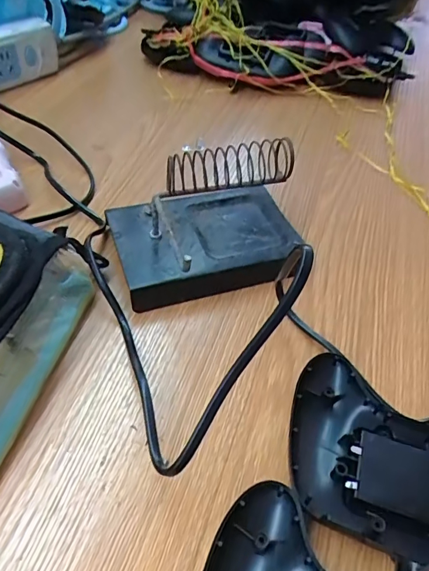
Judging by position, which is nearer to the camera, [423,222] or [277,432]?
[277,432]

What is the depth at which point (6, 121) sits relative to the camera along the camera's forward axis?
1.349 ft

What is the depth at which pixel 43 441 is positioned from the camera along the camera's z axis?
0.225 meters

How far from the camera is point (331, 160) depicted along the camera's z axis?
0.427 metres

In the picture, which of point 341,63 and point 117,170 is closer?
point 117,170

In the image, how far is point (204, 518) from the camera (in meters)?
0.206

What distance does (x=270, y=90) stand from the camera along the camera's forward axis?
512mm

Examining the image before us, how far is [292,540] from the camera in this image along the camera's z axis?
19.3 cm

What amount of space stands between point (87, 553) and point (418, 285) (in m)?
0.268

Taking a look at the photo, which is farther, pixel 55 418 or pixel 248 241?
pixel 248 241

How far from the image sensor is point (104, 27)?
1.980ft

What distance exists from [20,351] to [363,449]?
0.608 feet

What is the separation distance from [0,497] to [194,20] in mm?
583

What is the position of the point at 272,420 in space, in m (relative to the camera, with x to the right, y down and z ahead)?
(0.031, 0.073, 0.240)

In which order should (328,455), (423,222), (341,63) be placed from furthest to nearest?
(341,63)
(423,222)
(328,455)

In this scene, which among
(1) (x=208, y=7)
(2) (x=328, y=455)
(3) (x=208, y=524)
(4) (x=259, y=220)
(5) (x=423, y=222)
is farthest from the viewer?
(1) (x=208, y=7)

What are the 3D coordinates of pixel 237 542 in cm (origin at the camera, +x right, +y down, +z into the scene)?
(1.0, 11.4, 19.6)

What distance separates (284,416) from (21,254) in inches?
6.48

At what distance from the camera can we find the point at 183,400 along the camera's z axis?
0.248 metres

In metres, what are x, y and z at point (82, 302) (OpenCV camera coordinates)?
(-0.082, 0.010, 0.276)

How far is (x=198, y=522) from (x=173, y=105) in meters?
0.418

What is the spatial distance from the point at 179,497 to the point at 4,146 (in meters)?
0.319

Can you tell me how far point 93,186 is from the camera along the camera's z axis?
37.3cm
